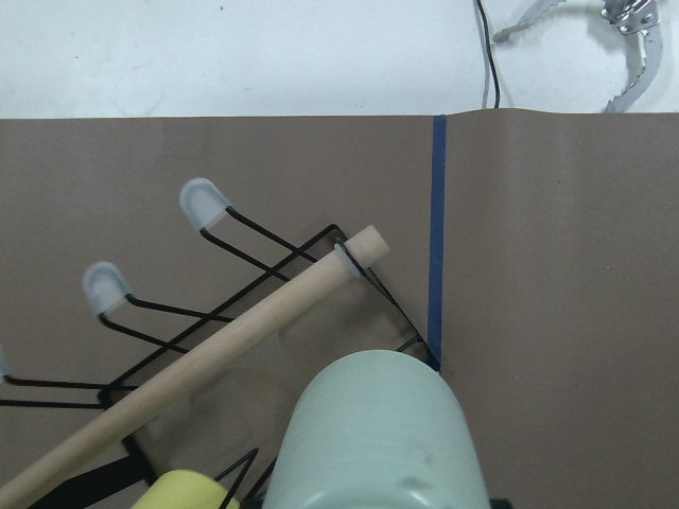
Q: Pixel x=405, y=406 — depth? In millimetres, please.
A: 146mm.
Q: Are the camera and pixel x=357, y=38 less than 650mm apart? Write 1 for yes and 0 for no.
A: 1
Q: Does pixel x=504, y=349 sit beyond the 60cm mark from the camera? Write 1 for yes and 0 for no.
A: 0
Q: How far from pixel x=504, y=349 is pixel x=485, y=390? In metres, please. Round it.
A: 0.03m.
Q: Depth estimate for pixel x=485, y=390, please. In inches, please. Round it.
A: 14in.
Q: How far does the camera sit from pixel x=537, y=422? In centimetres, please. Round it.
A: 34cm.
